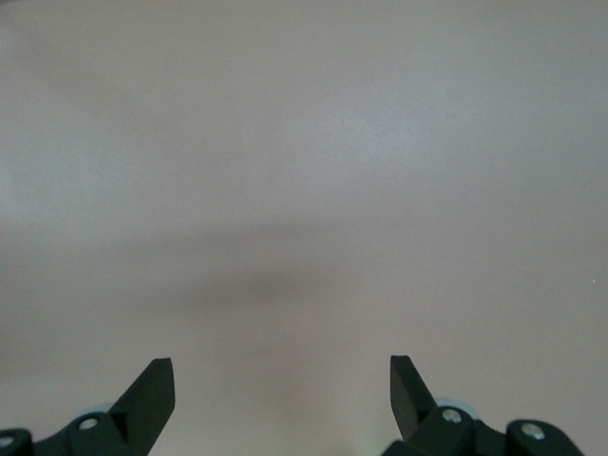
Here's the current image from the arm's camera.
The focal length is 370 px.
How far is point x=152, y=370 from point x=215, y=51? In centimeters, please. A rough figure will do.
approximately 59 centimeters
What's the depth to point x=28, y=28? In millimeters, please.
approximately 609 millimeters
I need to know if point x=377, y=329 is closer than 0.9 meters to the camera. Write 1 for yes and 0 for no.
1
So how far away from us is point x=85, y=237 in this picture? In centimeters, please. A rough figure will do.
approximately 66 centimeters
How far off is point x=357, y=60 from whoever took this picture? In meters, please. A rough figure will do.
approximately 0.59 meters
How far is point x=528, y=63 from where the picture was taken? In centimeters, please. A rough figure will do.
approximately 58 centimeters
